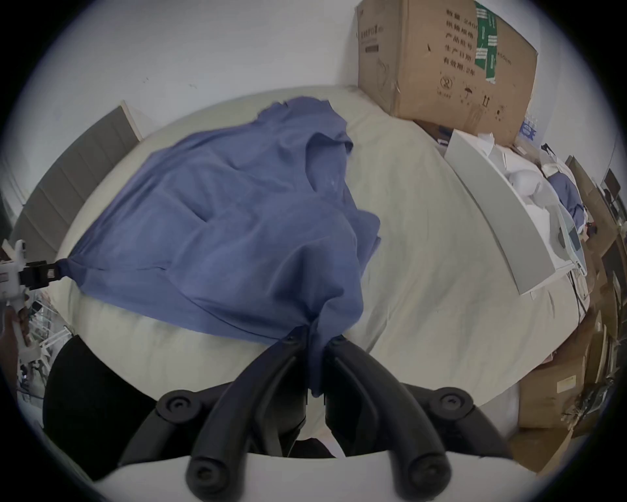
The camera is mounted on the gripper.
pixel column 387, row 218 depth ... 7.6 inches
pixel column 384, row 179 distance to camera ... 9.1 inches
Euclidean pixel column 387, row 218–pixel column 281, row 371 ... 7.1 inches
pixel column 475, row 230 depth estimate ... 7.1 inches
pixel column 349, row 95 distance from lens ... 21.1 inches
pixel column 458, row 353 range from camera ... 4.4 inches
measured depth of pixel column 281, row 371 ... 2.6 inches
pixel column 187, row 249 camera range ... 6.7 inches
